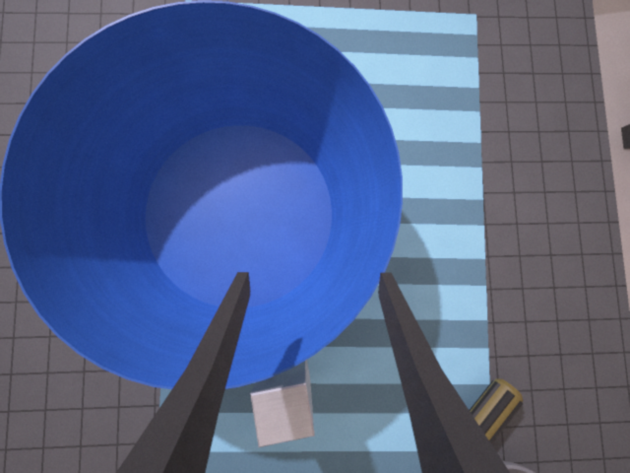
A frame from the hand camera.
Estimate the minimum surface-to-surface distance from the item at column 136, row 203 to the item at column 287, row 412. Around 0.3in.
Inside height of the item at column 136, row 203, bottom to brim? Around 3.8in.
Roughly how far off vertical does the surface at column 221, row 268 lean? Around 90°.
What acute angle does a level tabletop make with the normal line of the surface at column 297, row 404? Around 90°.
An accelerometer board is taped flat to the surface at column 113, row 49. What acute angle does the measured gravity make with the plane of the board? Around 8°.
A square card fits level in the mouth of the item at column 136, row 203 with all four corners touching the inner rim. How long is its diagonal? Around 8.4in.
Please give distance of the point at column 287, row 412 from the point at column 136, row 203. Around 7.8in.
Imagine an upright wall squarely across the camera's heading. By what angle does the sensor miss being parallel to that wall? Around 84°.
